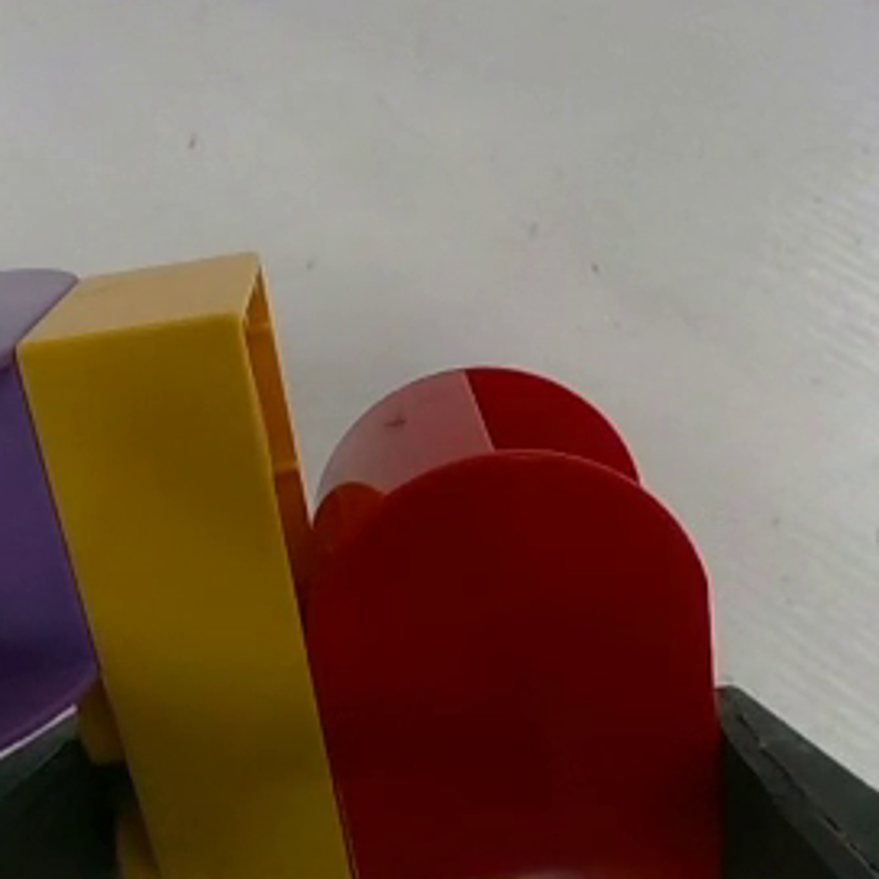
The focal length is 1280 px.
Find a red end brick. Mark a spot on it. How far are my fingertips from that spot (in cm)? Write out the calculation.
Where the fingertips would meet: pixel (423, 720), depth ≈ 14.9 cm
Red end brick: pixel (512, 709), depth ≈ 11.9 cm
Forward = object depth - fingertip depth = 11.9 - 14.9 = -3.0 cm
Right of the fingertips ≈ 0.9 cm
Down from the fingertips ≈ -0.5 cm
Straight-line distance = sqrt(forward^2 + right^2 + down^2) = sqrt((-3.0)^2 + 0.9^2 + (-0.5)^2) = 3.2 cm
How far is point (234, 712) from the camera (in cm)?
11.6
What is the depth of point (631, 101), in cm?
25.9
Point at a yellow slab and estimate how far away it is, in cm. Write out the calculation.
Pixel: (189, 612)
Edge pixels: (87, 622), (291, 585)
Size in the image = sqrt((291 - 87)^2 + (622 - 585)^2) = 207 px
Real size ≈ 1.8 cm
Distance = focal length * real size / size in the image = 1280 * 1.8 / 207 = 11.1 cm
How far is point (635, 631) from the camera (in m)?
0.118
